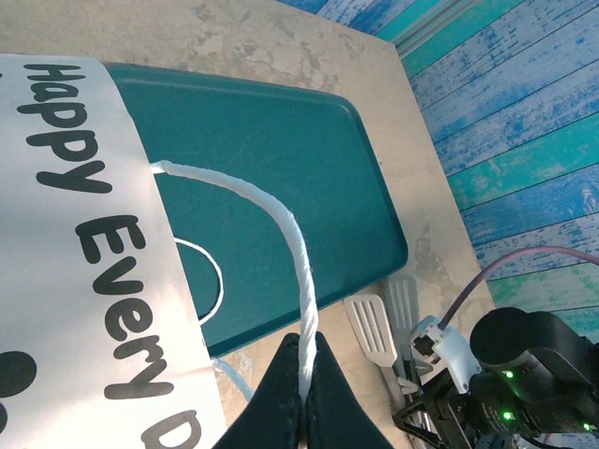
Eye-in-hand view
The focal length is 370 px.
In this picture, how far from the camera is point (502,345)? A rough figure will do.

around 30 centimeters

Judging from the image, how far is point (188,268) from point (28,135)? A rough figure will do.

around 21 centimeters

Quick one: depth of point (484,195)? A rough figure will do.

around 76 centimeters

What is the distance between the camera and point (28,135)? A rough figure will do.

around 11 centimeters

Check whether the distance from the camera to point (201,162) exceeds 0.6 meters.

no

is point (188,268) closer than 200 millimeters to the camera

no

